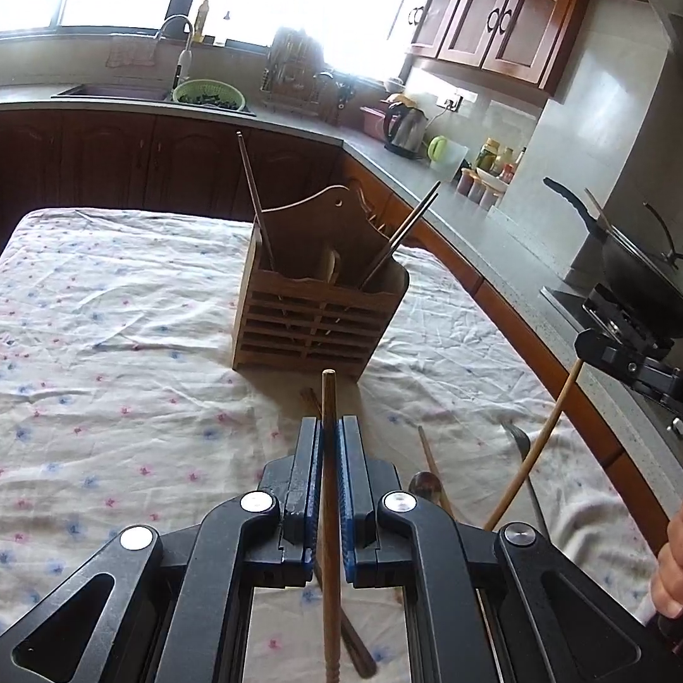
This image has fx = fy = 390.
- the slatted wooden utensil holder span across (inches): 5.9
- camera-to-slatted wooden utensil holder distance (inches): 14.3
